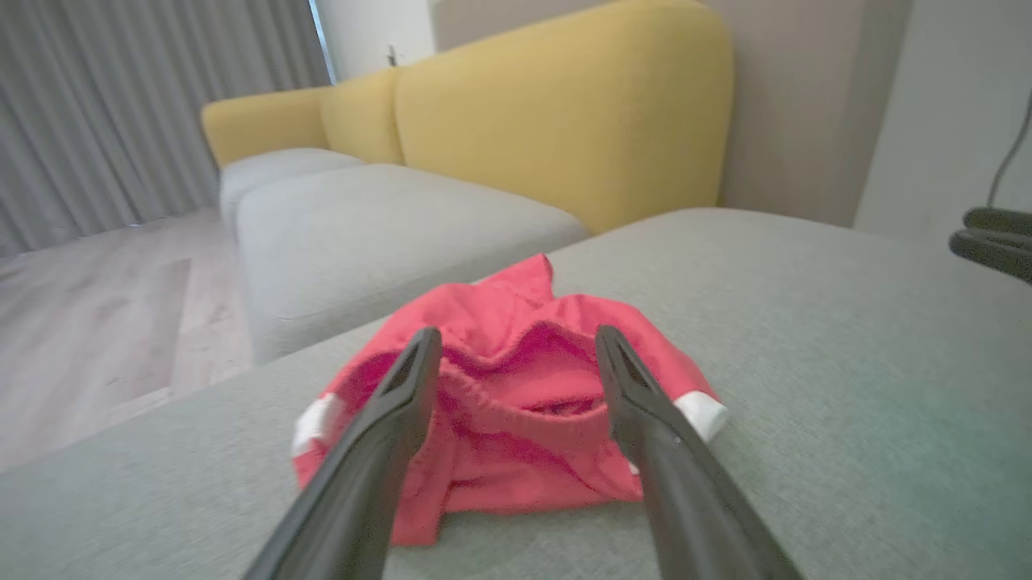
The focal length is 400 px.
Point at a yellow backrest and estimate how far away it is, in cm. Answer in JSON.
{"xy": [359, 123], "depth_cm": 174.7}
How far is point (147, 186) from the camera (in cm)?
259.3
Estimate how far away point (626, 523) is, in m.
0.177
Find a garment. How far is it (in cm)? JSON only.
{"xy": [518, 453], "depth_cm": 17.8}
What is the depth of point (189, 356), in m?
1.065
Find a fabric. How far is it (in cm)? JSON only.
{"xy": [359, 234], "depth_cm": 64.9}
